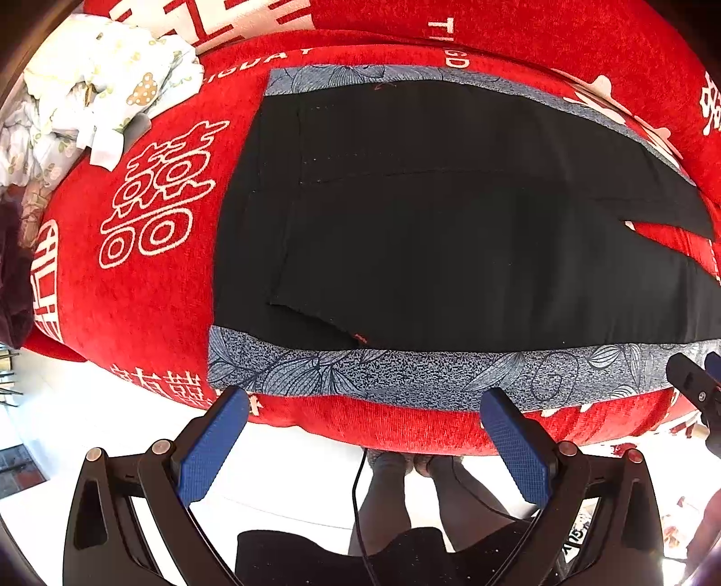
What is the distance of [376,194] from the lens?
20.5cm

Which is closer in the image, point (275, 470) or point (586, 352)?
point (586, 352)

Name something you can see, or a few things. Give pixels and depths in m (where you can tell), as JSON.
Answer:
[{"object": "red sofa", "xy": [149, 293], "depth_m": 0.219}, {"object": "blue-grey leaf-patterned cloth", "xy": [405, 374], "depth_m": 0.184}, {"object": "crumpled white floral cloth", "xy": [90, 90]}]

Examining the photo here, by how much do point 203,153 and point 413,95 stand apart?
0.748 ft

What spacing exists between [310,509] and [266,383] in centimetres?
74.4

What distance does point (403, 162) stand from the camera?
0.206 meters

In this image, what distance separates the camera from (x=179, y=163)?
23.0 cm

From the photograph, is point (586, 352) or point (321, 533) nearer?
point (586, 352)

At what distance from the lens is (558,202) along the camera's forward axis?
0.186 m

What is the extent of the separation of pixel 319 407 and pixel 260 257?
13.7cm

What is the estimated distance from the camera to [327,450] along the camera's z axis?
2.226 ft

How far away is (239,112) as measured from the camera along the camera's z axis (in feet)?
0.778

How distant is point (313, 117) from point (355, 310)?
197 millimetres

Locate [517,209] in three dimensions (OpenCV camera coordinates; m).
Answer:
(0.126, -0.078, 0.190)

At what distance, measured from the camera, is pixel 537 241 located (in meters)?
0.186

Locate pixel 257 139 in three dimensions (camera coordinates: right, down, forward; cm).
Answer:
(-10.6, -16.7, 22.8)

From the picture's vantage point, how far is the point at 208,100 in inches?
9.51

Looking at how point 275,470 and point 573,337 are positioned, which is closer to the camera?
point 573,337
